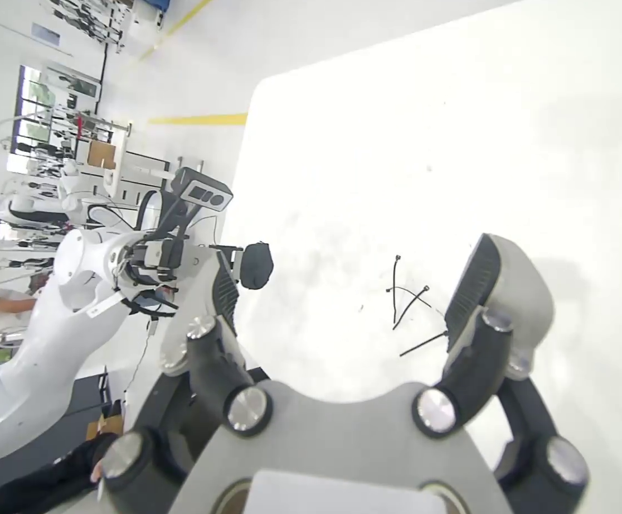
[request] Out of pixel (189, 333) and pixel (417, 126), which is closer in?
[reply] pixel (189, 333)
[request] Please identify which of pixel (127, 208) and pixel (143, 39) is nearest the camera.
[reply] pixel (127, 208)
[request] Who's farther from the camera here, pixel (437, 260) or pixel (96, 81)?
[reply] pixel (96, 81)
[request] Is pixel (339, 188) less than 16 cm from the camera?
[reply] no
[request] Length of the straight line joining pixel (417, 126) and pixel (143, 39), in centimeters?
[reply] 665.7 cm
